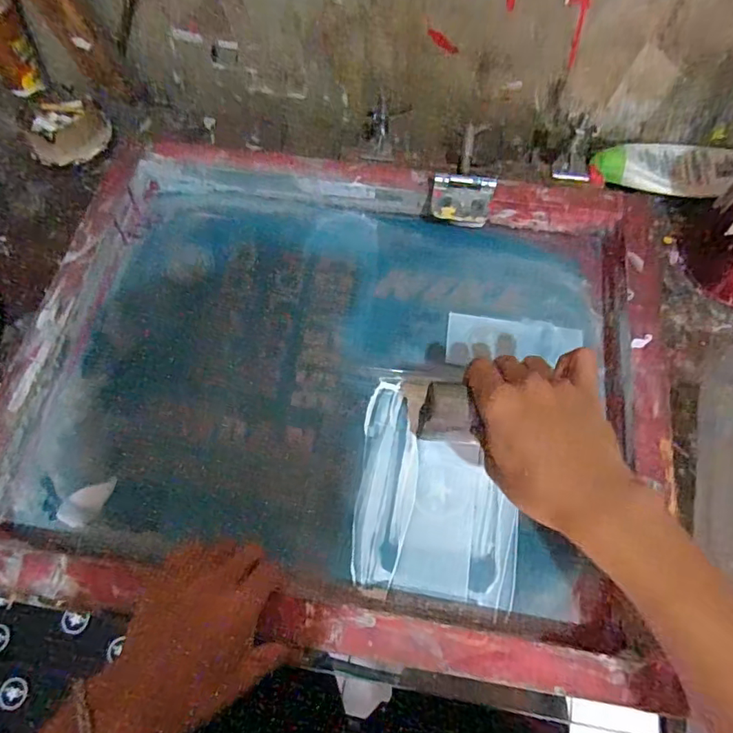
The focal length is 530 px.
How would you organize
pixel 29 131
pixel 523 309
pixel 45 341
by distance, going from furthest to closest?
pixel 29 131
pixel 523 309
pixel 45 341

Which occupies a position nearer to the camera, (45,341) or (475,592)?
(475,592)

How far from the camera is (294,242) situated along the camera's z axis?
56.0 centimetres

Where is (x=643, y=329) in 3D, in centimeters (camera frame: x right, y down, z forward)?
(24.3, -3.2, 48.0)

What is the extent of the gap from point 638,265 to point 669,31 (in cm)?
21.7

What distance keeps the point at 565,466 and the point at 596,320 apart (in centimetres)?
26.1

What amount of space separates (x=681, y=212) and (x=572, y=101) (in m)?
0.165

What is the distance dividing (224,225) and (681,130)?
0.502m

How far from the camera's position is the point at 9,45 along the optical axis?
597 mm

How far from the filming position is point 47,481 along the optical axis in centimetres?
44.7

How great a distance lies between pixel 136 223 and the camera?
0.562 meters

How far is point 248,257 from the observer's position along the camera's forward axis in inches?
21.52

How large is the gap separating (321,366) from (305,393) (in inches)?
1.19

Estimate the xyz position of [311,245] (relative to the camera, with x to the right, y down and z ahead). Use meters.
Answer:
(-0.059, -0.127, 0.560)

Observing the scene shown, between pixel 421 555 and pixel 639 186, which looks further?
pixel 639 186

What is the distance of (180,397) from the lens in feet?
1.572

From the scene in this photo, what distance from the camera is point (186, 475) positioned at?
0.449 meters

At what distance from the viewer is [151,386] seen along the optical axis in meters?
0.481

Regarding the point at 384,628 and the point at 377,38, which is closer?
the point at 384,628

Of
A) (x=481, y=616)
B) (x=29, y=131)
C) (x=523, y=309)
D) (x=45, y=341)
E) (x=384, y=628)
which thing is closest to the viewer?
(x=384, y=628)

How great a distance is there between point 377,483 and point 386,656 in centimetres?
13.4

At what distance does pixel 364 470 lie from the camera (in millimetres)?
453

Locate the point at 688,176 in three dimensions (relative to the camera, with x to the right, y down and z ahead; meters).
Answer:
(0.338, -0.199, 0.581)
